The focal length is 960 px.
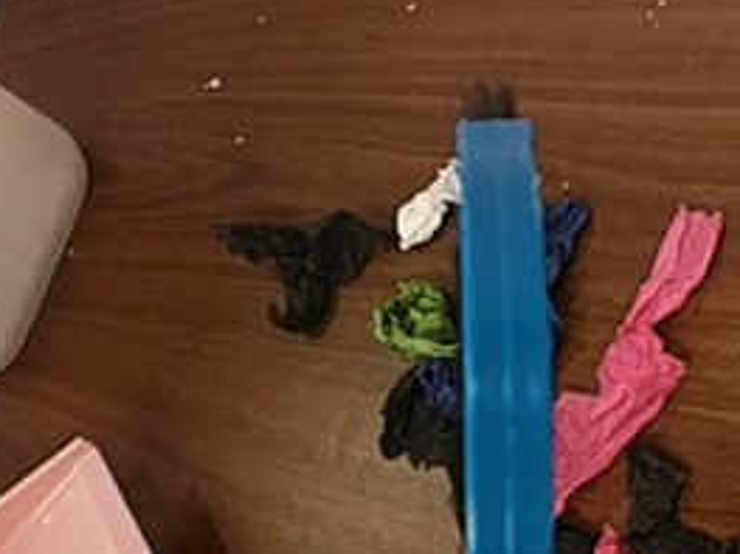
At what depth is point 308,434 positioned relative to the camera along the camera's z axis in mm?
446

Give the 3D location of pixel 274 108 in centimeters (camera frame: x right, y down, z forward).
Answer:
(-5.5, -9.6, 53.8)

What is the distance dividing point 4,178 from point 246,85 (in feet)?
0.517

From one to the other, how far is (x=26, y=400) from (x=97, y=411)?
74mm

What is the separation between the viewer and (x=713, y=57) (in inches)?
15.55

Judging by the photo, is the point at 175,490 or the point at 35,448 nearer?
the point at 175,490

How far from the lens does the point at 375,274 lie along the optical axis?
17.92 inches

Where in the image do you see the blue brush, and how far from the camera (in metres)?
[505,471], 0.083 metres

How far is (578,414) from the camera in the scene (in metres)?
0.368

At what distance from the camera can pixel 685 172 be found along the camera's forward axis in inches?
15.12

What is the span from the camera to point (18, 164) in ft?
1.836

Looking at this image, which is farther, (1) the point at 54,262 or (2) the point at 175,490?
(1) the point at 54,262

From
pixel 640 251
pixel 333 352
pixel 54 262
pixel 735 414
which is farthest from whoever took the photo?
pixel 54 262

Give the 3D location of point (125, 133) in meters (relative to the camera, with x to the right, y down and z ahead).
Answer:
(-0.162, -0.093, 0.611)

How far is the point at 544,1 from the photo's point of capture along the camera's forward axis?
45.8 cm

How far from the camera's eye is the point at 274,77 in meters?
0.548

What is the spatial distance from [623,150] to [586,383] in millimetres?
105

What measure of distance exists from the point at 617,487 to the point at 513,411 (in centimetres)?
29.1
